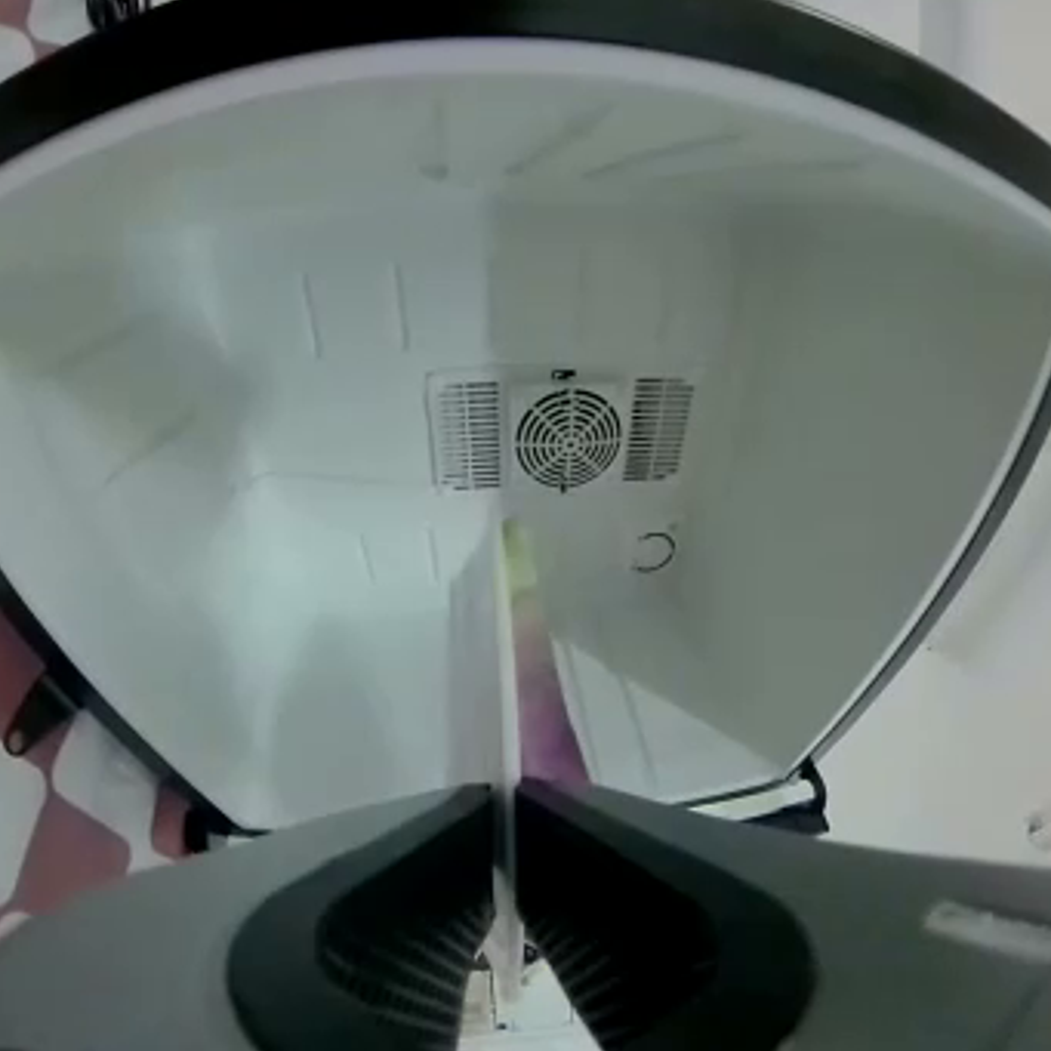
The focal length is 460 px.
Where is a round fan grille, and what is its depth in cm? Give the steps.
Location: (568, 436)
Opposite edges: (532, 475), (606, 401)
Span in the image = sqrt((606 - 532)^2 + (475 - 401)^2) = 105 px
Real span: about 8.5 cm
Distance from the camera = focal length * real span / span in the image = 460 * 8.5 / 105 = 37.2 cm
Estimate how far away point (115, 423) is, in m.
0.21
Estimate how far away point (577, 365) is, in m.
0.33
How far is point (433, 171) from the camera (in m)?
0.23
